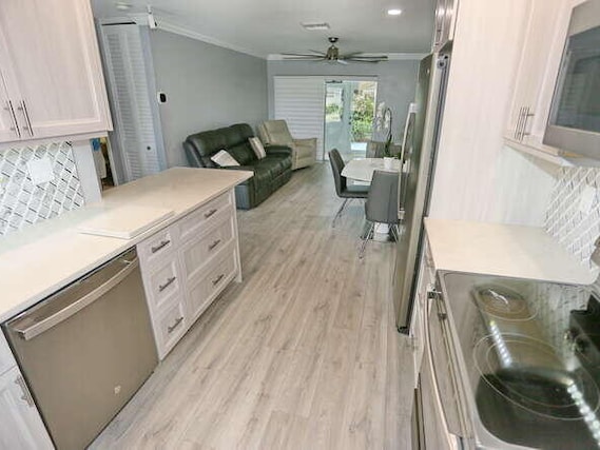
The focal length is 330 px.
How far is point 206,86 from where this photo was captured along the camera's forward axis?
5273 mm

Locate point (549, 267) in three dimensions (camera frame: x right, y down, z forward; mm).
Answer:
(1053, 178, 1341)

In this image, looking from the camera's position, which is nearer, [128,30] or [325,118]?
[128,30]

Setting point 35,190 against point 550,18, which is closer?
point 550,18

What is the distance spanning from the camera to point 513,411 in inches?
28.6

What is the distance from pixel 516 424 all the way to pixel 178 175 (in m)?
2.67

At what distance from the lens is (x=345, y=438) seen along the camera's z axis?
158cm

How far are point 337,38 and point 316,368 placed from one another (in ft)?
15.8

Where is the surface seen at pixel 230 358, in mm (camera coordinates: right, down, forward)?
(-432, 837, 2074)

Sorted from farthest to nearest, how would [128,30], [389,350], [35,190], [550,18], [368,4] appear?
[128,30], [368,4], [389,350], [35,190], [550,18]

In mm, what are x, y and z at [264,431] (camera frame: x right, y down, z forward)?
(-174, 1013, 1620)

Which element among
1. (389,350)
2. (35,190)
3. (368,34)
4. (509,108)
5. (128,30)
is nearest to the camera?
(509,108)

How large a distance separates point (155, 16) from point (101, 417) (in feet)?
13.6

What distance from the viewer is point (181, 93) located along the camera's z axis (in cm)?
467

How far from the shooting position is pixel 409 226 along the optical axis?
1988mm

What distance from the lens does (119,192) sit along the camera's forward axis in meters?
2.31

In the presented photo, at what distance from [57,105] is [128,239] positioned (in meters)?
0.68

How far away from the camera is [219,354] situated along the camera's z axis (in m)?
2.11

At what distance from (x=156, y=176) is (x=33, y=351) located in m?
1.74

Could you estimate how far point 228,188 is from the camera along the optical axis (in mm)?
2446

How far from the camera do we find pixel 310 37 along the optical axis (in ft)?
16.3

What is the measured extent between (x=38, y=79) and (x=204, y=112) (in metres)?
4.01

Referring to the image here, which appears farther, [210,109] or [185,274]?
[210,109]
